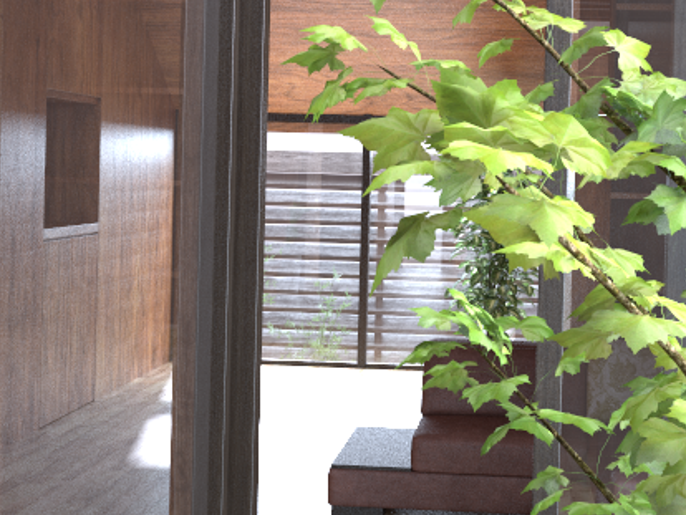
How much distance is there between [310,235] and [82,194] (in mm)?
7238

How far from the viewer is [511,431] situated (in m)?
5.20

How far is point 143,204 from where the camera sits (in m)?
2.13

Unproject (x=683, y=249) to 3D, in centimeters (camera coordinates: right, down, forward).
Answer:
(60, -1, 258)

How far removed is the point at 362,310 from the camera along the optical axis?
29.6ft

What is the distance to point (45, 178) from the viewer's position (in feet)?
5.57

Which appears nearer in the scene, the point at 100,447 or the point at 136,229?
the point at 100,447

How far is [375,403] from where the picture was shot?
773cm

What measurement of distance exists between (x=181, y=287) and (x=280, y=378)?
6.21 m

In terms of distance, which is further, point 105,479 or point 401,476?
point 401,476

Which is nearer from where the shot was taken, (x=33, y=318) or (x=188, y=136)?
(x=33, y=318)

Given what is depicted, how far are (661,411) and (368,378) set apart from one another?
7.02m

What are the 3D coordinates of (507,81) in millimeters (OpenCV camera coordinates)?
(118, -125, 1040)

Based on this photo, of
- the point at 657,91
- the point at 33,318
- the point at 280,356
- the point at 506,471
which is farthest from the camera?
the point at 280,356

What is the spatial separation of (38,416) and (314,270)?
7374mm

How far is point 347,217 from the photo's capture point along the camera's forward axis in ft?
29.6

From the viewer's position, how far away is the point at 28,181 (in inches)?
64.8

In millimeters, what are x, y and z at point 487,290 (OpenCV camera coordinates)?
(833, 189, 8418)

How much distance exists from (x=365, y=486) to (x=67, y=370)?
347 centimetres

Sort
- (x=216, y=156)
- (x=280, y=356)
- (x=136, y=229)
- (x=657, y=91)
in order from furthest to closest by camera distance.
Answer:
(x=280, y=356) → (x=216, y=156) → (x=136, y=229) → (x=657, y=91)

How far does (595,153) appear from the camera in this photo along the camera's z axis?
1003 mm

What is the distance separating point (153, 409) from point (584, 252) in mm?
1148

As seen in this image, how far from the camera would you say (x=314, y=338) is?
29.9 feet
